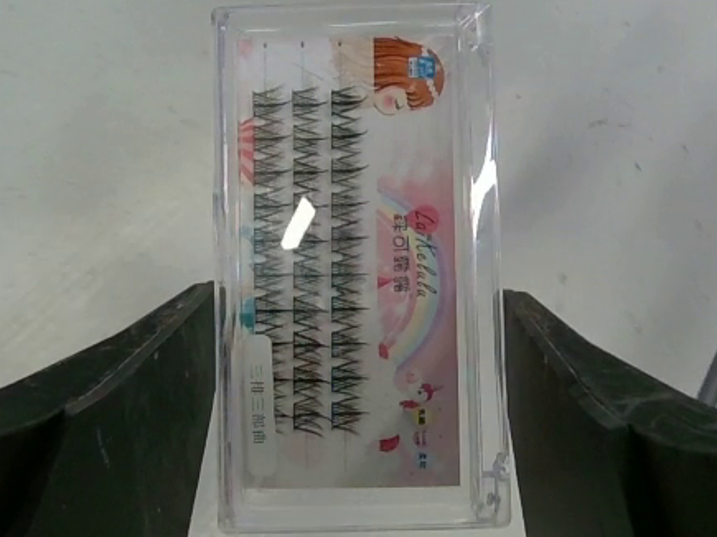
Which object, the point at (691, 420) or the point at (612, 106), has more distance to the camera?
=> I'd go with the point at (612, 106).
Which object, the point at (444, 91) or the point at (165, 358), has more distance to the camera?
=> I'd go with the point at (444, 91).
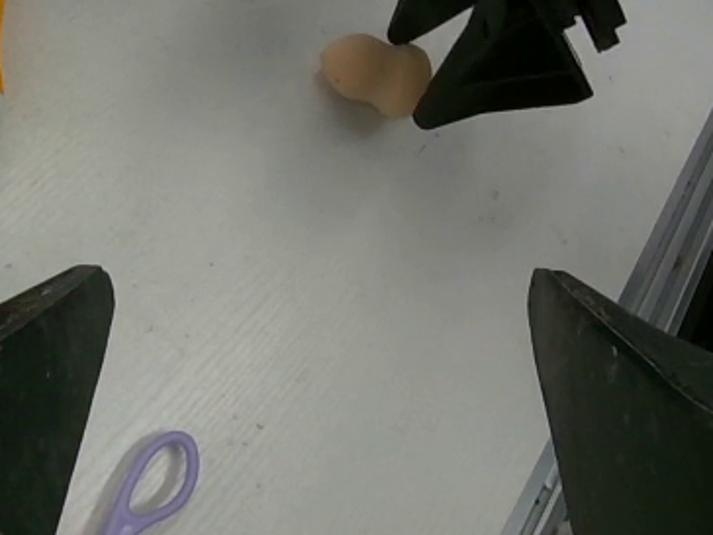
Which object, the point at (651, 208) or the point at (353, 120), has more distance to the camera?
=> I'd go with the point at (651, 208).
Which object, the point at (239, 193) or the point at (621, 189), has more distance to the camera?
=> I'd go with the point at (621, 189).
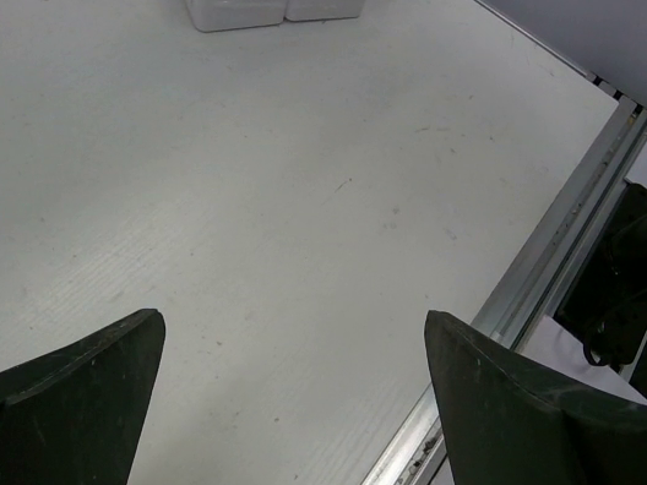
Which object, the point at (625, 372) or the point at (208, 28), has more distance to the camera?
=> I'd go with the point at (208, 28).
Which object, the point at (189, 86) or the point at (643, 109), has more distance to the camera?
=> I'd go with the point at (643, 109).
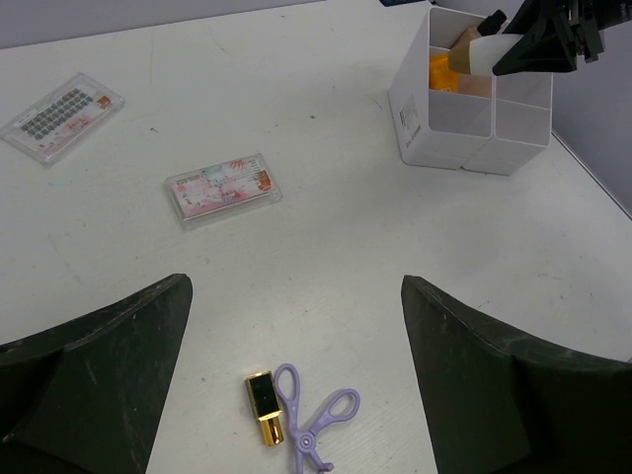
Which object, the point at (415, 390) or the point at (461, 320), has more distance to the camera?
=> I'd go with the point at (415, 390).
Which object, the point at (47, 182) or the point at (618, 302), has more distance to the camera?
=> I'd go with the point at (618, 302).
